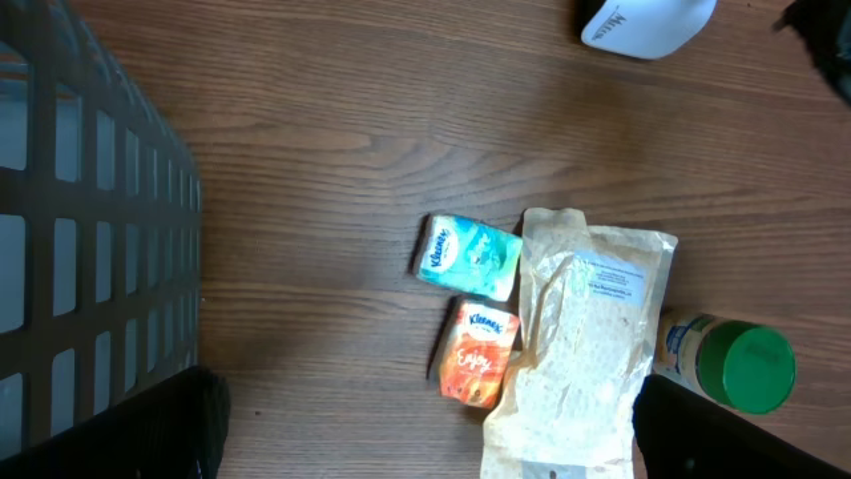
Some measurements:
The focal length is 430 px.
The teal packet at (468, 254): nearer than 150 mm to the end effector's fingertips? -> no
The orange pack at (471, 359) vs. the bottle at (725, 357) — which is nearer the gripper? -> the orange pack
